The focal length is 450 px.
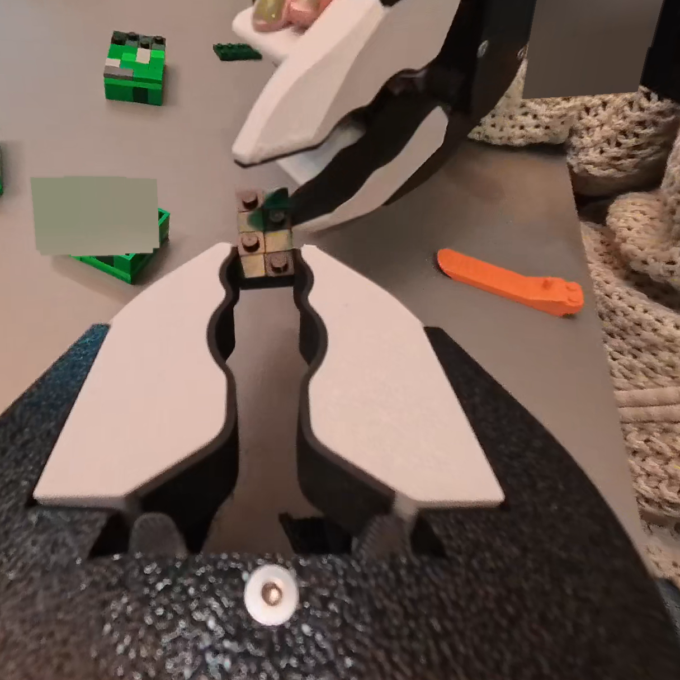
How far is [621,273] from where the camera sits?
11.72 inches

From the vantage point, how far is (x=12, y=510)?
5.8 centimetres

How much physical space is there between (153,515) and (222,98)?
0.27m

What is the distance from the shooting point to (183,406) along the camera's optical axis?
75mm

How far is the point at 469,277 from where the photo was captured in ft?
0.78

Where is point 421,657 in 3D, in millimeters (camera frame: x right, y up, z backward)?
(7, -31, -52)

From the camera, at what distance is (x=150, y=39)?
0.24 metres

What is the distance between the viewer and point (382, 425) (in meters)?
0.08

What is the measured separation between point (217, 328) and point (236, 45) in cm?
29.3

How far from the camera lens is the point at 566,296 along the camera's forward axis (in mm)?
245

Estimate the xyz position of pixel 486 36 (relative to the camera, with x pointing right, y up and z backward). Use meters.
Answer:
(0.051, 0.109, -0.158)

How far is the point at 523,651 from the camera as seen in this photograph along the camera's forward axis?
0.05 meters

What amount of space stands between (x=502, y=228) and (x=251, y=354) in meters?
0.17

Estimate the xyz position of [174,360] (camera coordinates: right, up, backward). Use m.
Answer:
(-0.032, -0.004, -0.083)

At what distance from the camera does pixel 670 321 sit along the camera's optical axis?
0.24 m

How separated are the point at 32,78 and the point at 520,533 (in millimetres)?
306
